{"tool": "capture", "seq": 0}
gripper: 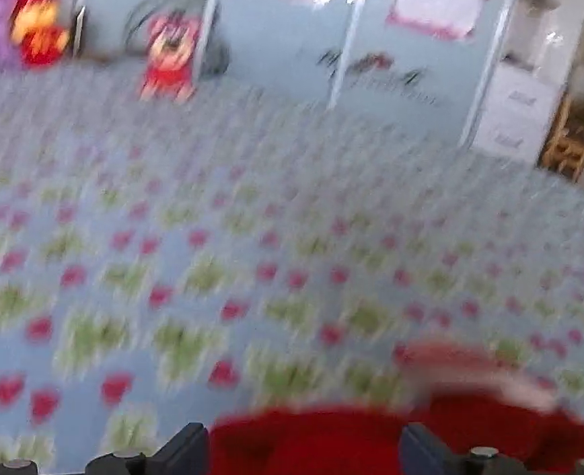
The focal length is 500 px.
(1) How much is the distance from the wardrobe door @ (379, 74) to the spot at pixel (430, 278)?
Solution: about 184.7 cm
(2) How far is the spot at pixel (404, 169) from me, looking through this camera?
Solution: about 113.0 cm
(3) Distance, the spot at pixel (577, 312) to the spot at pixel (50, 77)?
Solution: about 146.8 cm
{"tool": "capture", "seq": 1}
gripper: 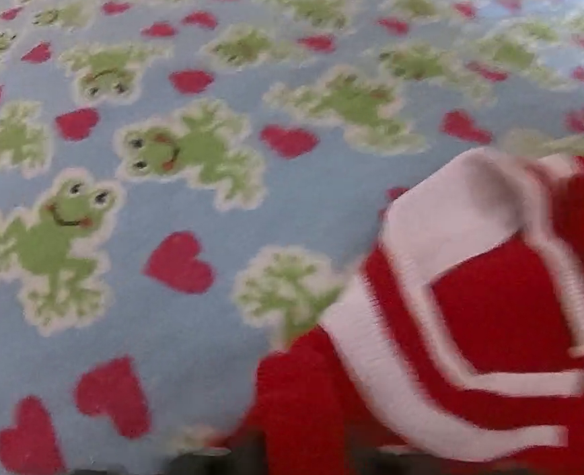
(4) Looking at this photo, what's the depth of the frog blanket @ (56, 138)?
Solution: about 27.5 cm
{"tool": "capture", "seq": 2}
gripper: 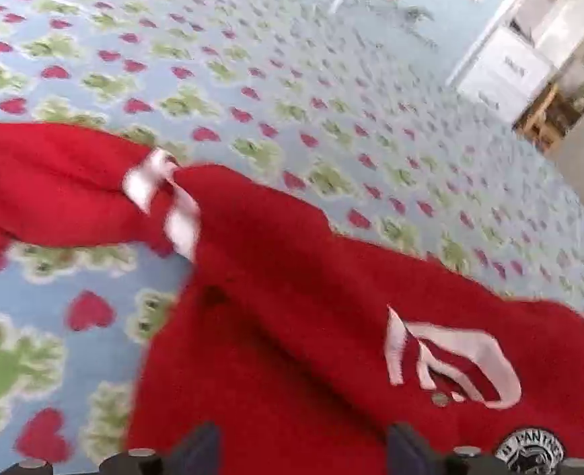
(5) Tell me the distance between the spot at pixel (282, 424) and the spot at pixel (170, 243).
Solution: about 15.4 cm
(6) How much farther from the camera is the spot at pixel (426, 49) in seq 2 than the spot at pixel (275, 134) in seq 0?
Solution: 113.6 cm
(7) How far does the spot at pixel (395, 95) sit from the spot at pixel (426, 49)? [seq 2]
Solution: about 144.3 cm
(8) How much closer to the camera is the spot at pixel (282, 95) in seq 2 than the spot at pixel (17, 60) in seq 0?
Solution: 65.7 cm
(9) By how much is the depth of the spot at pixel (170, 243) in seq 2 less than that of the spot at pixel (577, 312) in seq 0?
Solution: 34.8 cm
